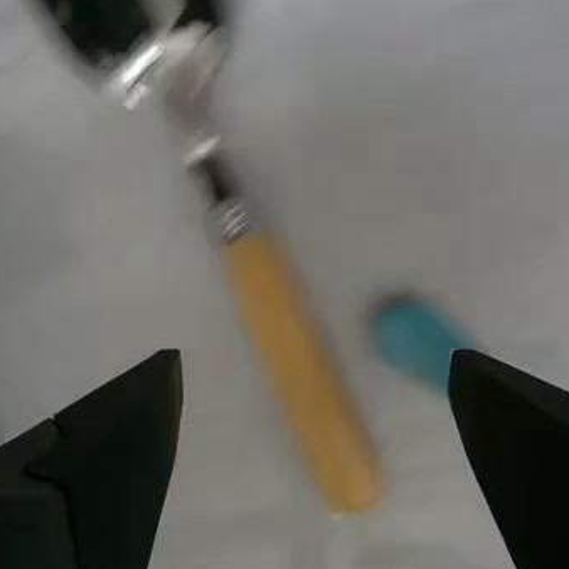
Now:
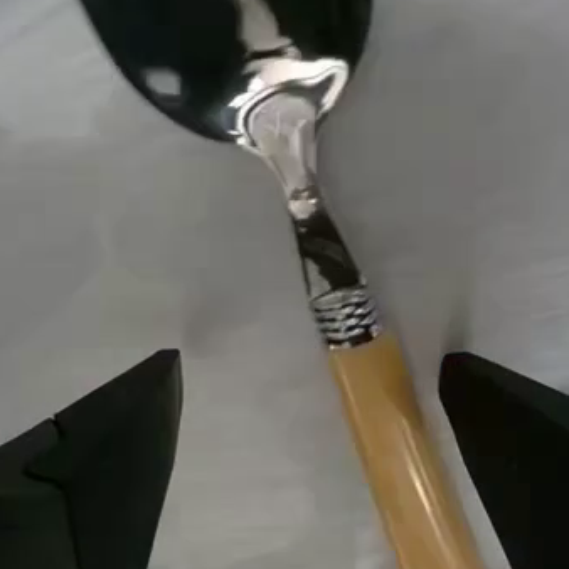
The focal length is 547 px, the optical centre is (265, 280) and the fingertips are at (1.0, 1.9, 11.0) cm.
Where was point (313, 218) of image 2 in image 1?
[210, 154]
